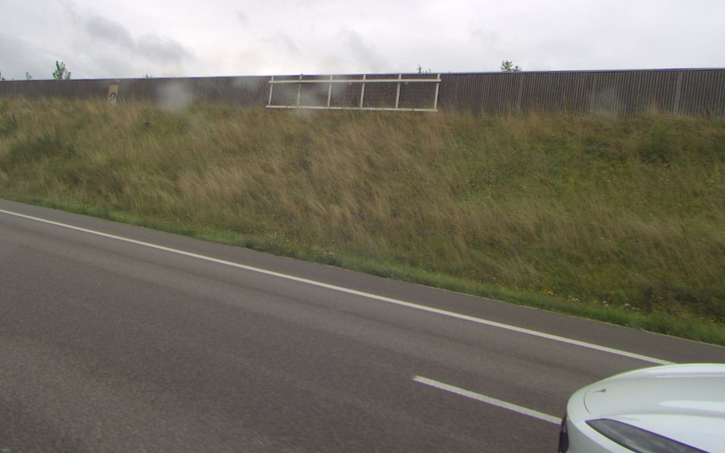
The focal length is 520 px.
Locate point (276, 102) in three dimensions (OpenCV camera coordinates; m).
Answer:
(-5.10, -7.09, 30.45)

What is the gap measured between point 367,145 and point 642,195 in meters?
10.9

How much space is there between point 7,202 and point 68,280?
15.1m

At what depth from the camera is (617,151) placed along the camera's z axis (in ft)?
62.6

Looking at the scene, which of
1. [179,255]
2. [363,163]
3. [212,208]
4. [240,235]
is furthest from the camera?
[363,163]

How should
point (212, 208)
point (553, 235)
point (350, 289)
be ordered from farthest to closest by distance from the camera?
point (212, 208)
point (553, 235)
point (350, 289)

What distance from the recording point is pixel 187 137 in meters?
28.0

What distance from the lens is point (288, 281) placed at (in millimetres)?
9964

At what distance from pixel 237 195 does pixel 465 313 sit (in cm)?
1427

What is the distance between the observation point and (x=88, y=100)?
36853 millimetres

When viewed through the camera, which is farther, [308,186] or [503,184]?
[308,186]

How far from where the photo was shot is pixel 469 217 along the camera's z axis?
17.5m

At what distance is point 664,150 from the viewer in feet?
62.2

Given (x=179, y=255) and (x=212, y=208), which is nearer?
(x=179, y=255)

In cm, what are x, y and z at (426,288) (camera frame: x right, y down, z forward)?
(140, 132, 1180)

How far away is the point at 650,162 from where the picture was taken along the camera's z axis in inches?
732

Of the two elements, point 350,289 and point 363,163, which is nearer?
point 350,289

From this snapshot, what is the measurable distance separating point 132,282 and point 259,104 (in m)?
23.2

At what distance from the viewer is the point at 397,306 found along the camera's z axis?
8.78 m

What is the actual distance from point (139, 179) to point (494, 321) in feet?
67.0

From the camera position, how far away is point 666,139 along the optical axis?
18.5 m

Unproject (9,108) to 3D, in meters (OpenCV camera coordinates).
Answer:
(-29.23, -9.40, 41.17)

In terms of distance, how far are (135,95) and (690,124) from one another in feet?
109
